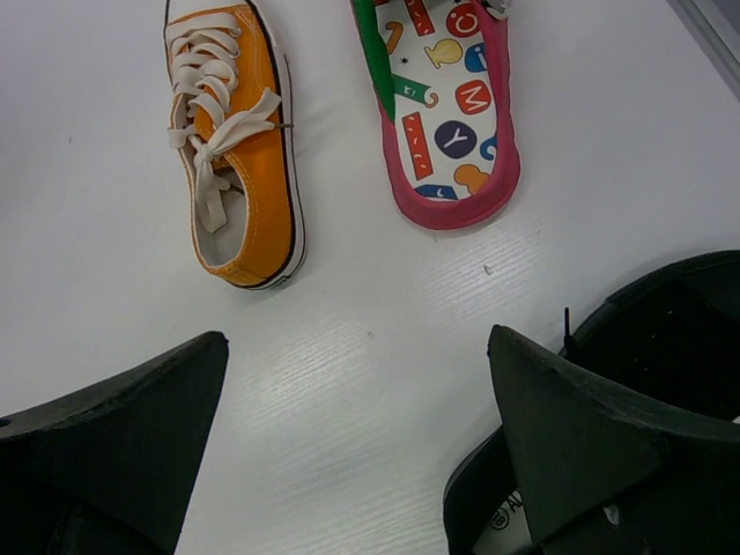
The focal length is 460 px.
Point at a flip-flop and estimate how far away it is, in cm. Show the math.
Position in the image: (435, 52)
Edges: (382, 116), (509, 105)
Size in the image = √((509 − 382)² + (116 − 105)²) = 127 px
Physical size ≈ 8.1 cm
Distance from the camera = focal length × physical size / size in the image = 460 × 8.1 / 127 = 29.3 cm
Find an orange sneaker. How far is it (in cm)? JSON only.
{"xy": [229, 118], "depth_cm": 28.3}
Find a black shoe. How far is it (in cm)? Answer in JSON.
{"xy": [661, 335], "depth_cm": 25.1}
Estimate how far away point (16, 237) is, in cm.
38.5
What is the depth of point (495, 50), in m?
0.274
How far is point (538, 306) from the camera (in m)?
0.299
